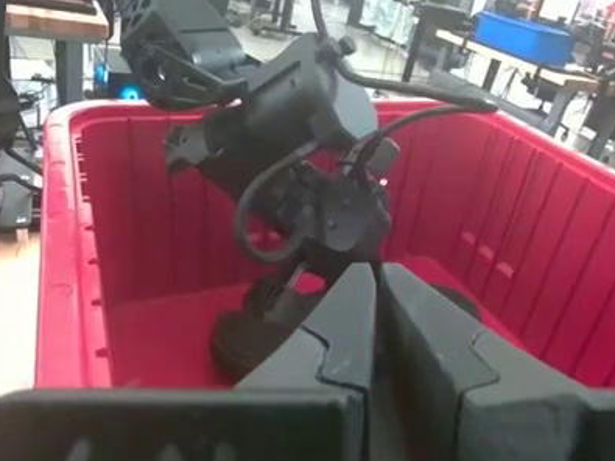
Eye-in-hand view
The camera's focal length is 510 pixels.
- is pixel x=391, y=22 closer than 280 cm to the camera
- no
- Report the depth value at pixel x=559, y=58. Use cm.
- 322.6 cm
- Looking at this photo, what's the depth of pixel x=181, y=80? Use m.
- 0.344 m
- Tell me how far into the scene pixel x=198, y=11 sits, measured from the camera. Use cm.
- 37.0 cm
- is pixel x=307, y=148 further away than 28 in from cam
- no
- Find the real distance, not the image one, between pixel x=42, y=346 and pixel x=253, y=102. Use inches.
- 8.2 in
